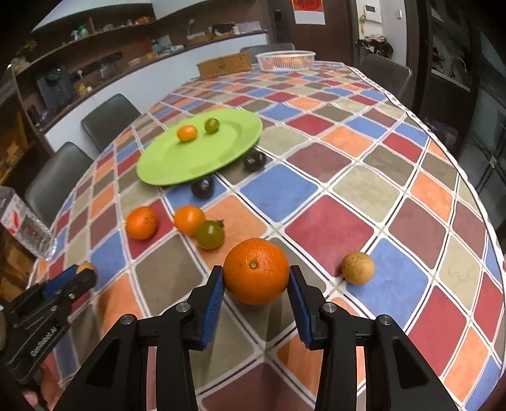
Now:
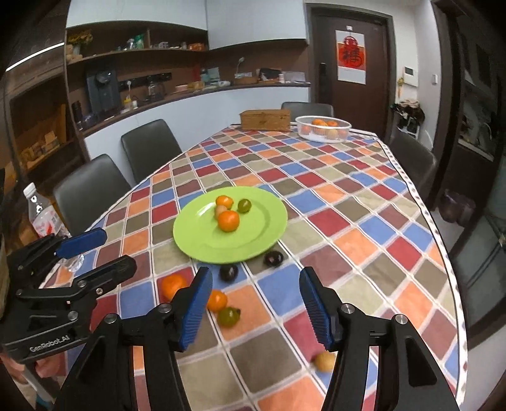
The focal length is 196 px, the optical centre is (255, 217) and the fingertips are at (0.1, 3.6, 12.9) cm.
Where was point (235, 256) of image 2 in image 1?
[207, 168]
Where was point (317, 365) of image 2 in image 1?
[349, 277]
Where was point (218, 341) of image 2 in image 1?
[202, 274]
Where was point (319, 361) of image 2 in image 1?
[351, 267]
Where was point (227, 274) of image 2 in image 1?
[200, 188]
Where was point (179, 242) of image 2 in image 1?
[144, 177]
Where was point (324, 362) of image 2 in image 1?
[357, 265]
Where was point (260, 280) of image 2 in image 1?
[243, 187]
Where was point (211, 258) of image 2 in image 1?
[179, 178]
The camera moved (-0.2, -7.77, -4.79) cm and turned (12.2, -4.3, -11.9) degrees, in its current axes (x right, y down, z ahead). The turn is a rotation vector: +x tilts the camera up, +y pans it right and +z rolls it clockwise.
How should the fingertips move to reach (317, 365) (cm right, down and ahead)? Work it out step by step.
Match in image 1: (349, 277)
Lens distortion: too large to triangulate
Estimated depth ≈ 16.0 cm
Right of the camera ≈ 6.8 cm
Down from the camera ≈ 16.1 cm
From the fingertips = (right, down, depth) - fingertips = (6.8, 16.1, 16.0) - (0.1, 3.6, 12.9) = (6.7, 12.5, 3.1) cm
Between the fingers? no
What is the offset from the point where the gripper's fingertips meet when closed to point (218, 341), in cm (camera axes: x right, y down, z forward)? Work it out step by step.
Match in image 1: (202, 274)
Lens distortion: too large to triangulate
Estimated depth ≈ 20.2 cm
Right of the camera ≈ -4.6 cm
Down from the camera ≈ 15.3 cm
From the fingertips = (right, down, depth) - fingertips = (-4.6, 15.3, 20.2) - (0.1, 3.6, 12.9) = (-4.7, 11.7, 7.3) cm
Between the fingers? no
